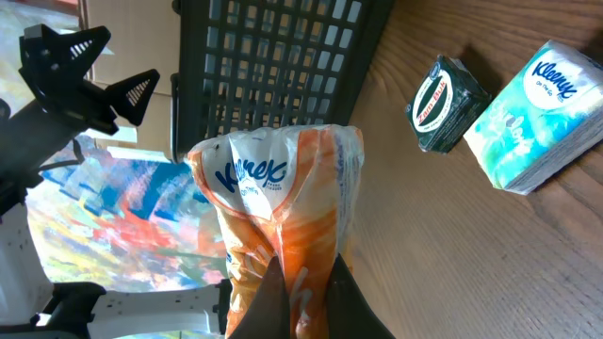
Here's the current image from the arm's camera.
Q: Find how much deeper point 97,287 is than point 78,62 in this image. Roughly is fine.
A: 20 centimetres
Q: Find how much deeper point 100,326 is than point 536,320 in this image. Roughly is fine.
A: 29 centimetres
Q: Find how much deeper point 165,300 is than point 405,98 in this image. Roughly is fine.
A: 15 centimetres
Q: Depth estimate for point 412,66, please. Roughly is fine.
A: 35 centimetres
